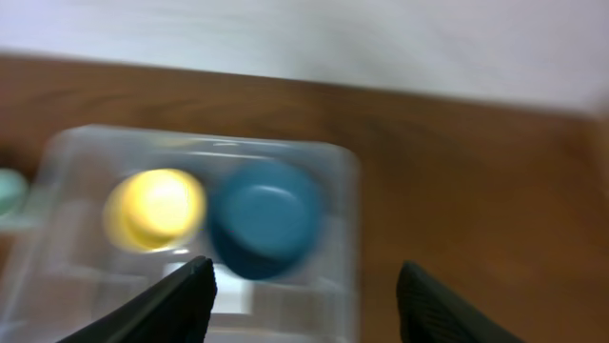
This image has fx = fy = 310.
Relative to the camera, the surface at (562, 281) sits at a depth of 51.4 centimetres.
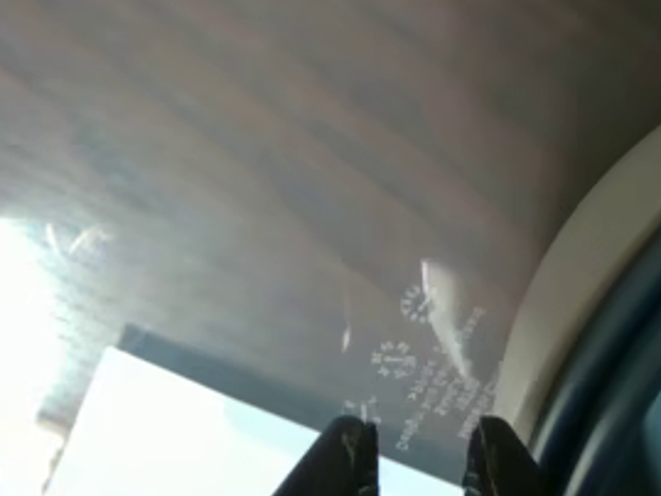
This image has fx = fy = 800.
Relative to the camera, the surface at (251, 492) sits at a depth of 19.8 centimetres.
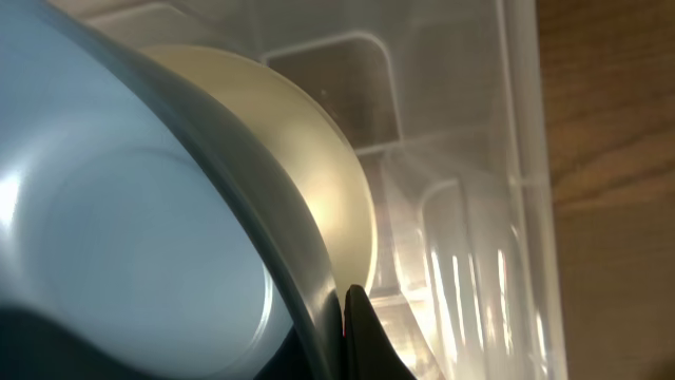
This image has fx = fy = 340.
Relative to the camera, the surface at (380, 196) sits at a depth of 22.2 centimetres.
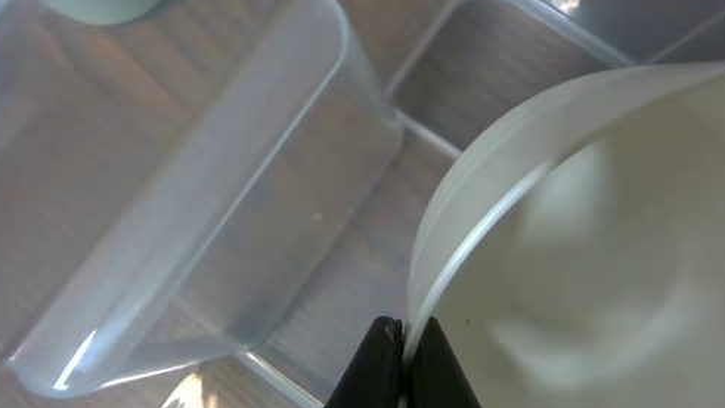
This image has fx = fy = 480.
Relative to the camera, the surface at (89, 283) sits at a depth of 8.9 centimetres.
